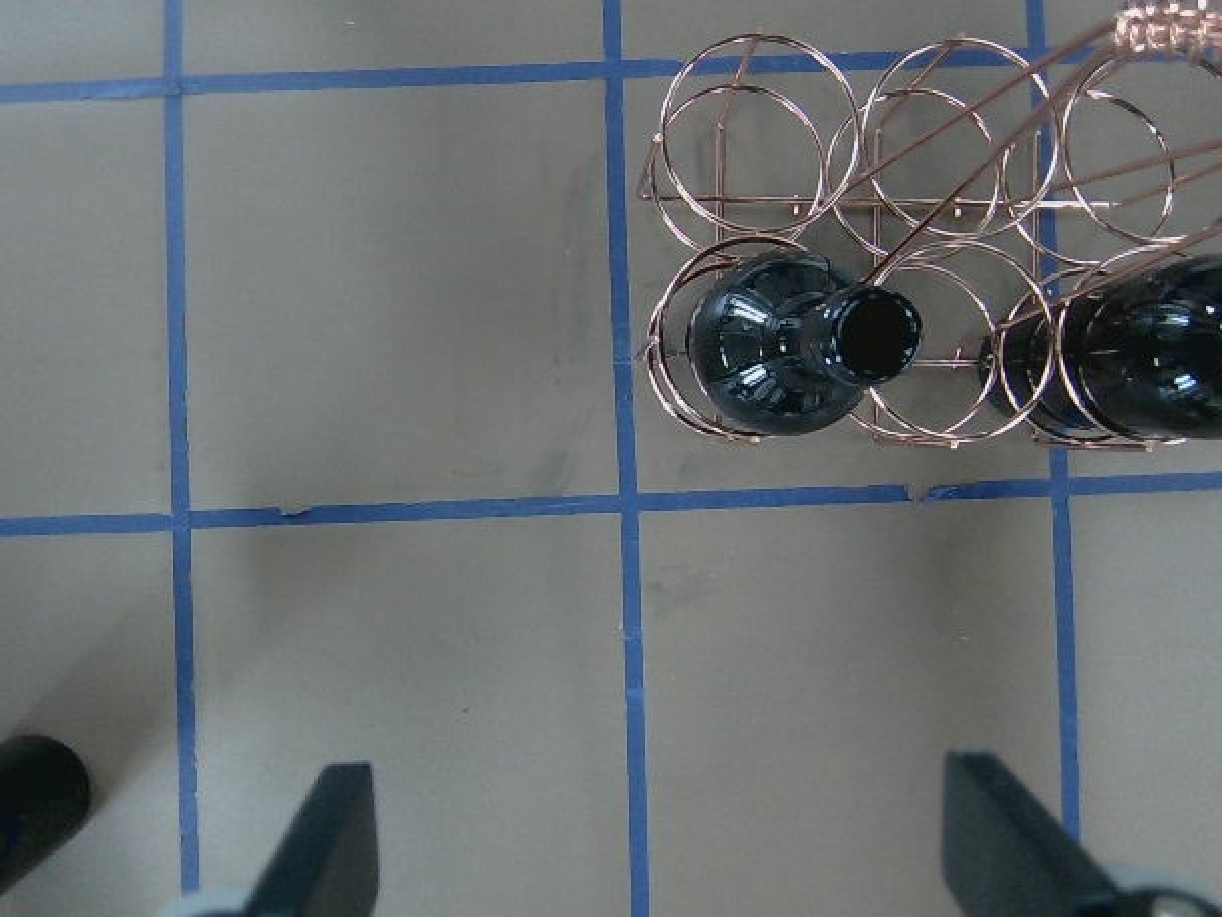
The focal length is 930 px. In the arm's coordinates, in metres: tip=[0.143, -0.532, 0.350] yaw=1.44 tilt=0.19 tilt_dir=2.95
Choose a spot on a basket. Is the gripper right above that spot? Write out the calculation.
Basket: pixel (881, 214)
Where the gripper would land: (601, 588)
Offset right in the image ≈ 0.159 m
Offset up in the image ≈ 0.201 m
Image right, in the arm's axes = (cos(yaw), sin(yaw)) = (cos(1.44), sin(1.44)) = (0.130, 0.991)
Image up, in the arm's axes = (-sin(yaw), cos(yaw)) = (-0.991, 0.130)
Move = offset right × image right + offset up × image up = 0.159 × (0.130, 0.991) + 0.201 × (-0.991, 0.130) = (-0.179, 0.184) m
New position = tip + move = (0.143, -0.532) + (-0.179, 0.184) = (-0.036, -0.348) m
Length of the move = √((-0.179)² + 0.184²) = 0.257 m
Lined up (within 0.02 m)? 0.257 ≥ 0.02, so no
